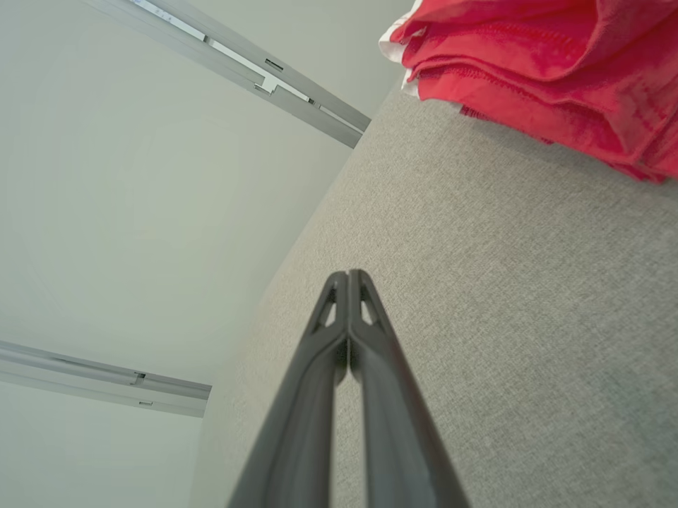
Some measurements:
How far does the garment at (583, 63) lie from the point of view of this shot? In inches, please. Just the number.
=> 4.3
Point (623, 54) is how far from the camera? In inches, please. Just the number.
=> 4.3
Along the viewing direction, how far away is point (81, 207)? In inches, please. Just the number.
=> 28.7
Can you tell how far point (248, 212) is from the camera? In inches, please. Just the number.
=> 32.6
